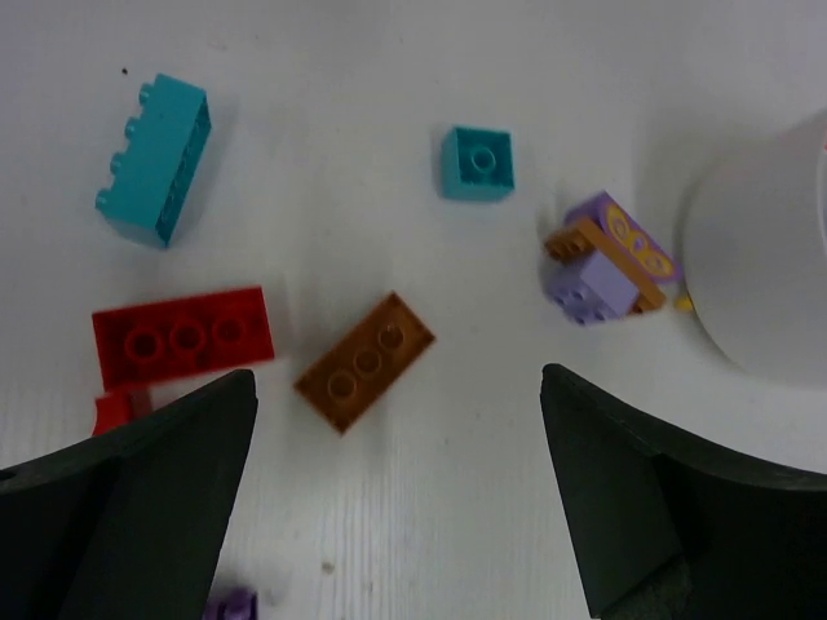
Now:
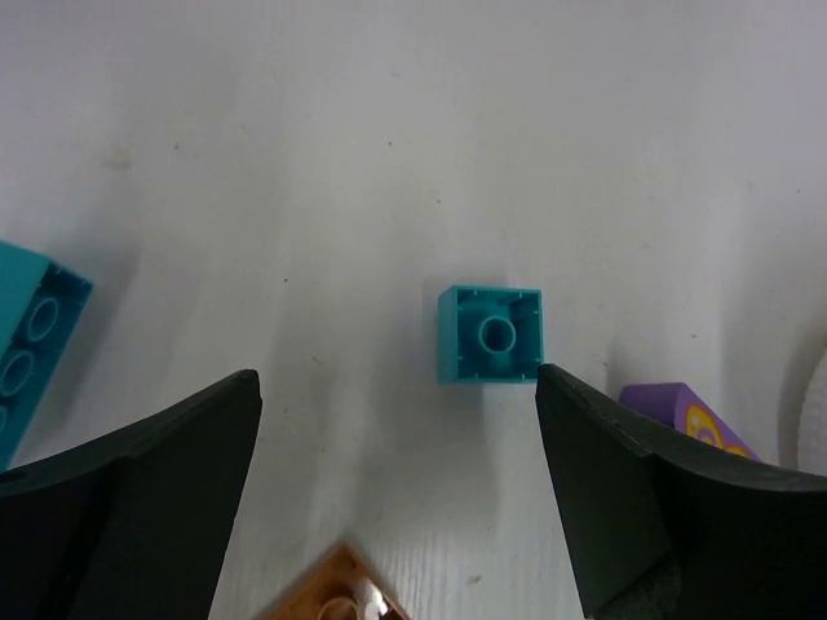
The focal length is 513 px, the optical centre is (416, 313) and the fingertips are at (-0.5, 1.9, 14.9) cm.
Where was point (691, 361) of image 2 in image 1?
[611, 179]
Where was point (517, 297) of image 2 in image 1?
[495, 136]
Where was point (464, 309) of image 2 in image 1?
[461, 141]
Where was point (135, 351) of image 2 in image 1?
[242, 173]
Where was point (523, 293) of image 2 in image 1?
[499, 133]
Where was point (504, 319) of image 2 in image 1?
[487, 150]
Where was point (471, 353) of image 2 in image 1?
[467, 169]
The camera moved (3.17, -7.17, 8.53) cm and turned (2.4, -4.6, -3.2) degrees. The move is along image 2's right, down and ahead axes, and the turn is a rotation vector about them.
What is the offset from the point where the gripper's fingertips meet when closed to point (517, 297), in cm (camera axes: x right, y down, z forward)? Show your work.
Same point in image 1: (495, 136)
Lens distortion: small
Corrected for the turn = (495, 136) rotated by (-2.4, 4.6, 3.2) degrees = (546, 163)
Shift in y = 163 - 297 = -134 px
Pixels from centre = 163 - 313 = -150 px
Depth = (focal length * move down - pixels from centre * move ahead) / shift = (513 * (-7.17) - (-150) * 8.53) / (-134) = (-3678.21 - (-1279.5)) / (-134) = -2398.71 / (-134) = 17.9 cm
Right of the camera = (x - centre x) * depth / focal length = (517 - 416) * 17.9 / 513 = 3.5 cm
Down from the camera = (y - centre y) * depth / focal length = (297 - 313) * 17.9 / 513 = -0.6 cm
From the fingertips = (right, down, depth) - fingertips = (3.5, -0.6, 17.9) - (-0.5, 1.9, 14.9) = (4.0, -2.5, 3.0) cm
Would the fingertips close on that exact spot? no
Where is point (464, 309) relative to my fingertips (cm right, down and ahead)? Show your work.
Same point in image 1: (461, 141)
Lens distortion: small
Corrected for the turn = (461, 141) rotated by (-2.4, 4.6, 3.2) degrees = (511, 167)
Shift in y = 167 - 309 = -142 px
Pixels from centre = 167 - 313 = -146 px
Depth = (focal length * move down - pixels from centre * move ahead) / shift = (513 * (-7.17) - (-146) * 8.53) / (-142) = (-3678.21 - (-1245.38)) / (-142) = -2432.83 / (-142) = 17.1 cm
Right of the camera = (x - centre x) * depth / focal length = (464 - 416) * 17.1 / 513 = 1.6 cm
Down from the camera = (y - centre y) * depth / focal length = (309 - 313) * 17.1 / 513 = -0.1 cm
From the fingertips = (right, down, depth) - fingertips = (1.6, -0.1, 17.1) - (-0.5, 1.9, 14.9) = (2.1, -2.0, 2.2) cm
Would the fingertips close on that exact spot? no
